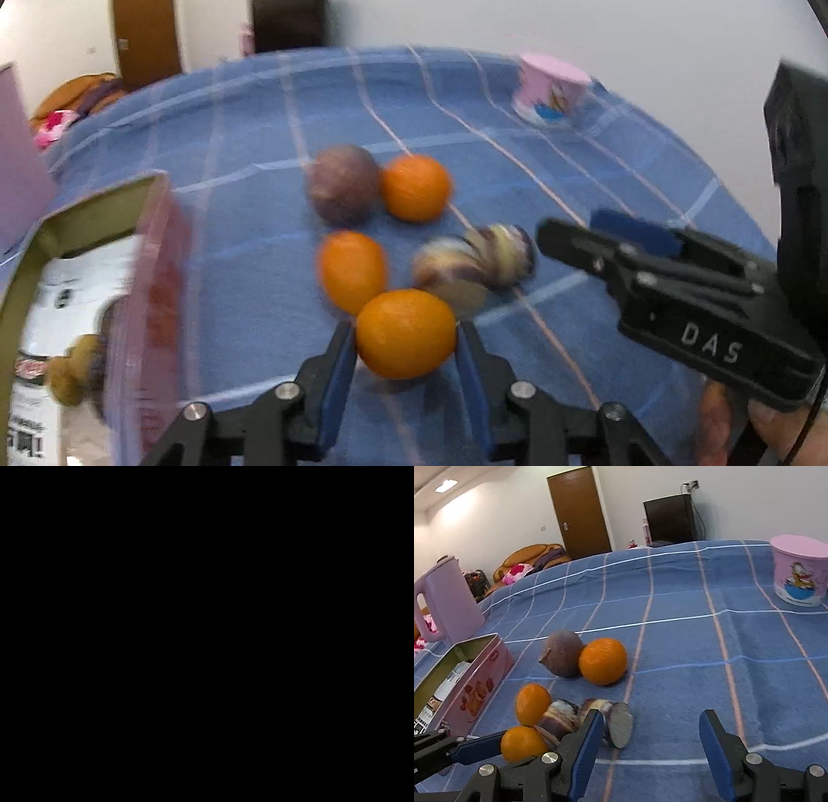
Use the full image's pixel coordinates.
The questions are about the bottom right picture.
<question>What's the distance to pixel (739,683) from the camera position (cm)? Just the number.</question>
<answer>15.6</answer>
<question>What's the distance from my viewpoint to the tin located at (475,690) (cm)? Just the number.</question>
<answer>22.5</answer>
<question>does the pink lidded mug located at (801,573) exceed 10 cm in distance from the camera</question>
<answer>Yes</answer>
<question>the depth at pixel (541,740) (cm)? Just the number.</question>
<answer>14.1</answer>
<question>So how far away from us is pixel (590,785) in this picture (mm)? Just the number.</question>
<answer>125</answer>
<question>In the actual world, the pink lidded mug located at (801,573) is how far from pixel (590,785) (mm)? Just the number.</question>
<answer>323</answer>
